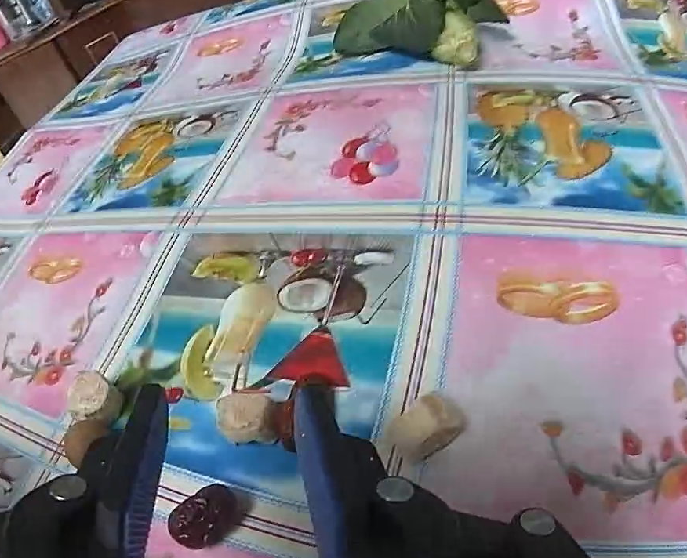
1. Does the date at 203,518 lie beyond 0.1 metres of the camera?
Yes
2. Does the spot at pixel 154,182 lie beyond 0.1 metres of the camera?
Yes
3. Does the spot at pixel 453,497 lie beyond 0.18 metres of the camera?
No
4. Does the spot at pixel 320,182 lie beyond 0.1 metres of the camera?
Yes
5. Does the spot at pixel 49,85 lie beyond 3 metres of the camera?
No
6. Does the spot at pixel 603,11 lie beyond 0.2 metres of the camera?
Yes
